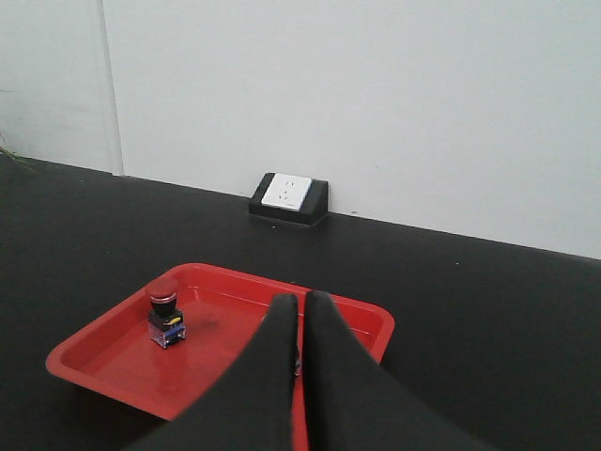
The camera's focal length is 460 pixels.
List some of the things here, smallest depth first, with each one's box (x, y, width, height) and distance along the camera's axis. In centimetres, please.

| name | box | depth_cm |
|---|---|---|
| red plastic tray | [46, 263, 348, 188] | 54.1 |
| black power outlet box | [249, 173, 80, 53] | 92.5 |

